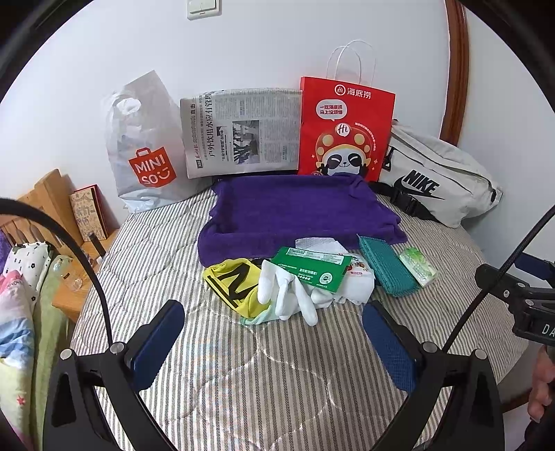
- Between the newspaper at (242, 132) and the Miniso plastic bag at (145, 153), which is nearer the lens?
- the Miniso plastic bag
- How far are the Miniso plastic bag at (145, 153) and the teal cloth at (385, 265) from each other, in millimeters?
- 471 millimeters
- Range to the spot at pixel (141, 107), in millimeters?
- 261 millimeters
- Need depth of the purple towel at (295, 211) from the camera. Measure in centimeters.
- 44.2 centimeters
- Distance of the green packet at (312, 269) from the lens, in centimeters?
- 27.8 centimeters
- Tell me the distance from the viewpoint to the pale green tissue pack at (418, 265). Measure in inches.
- 11.4 inches
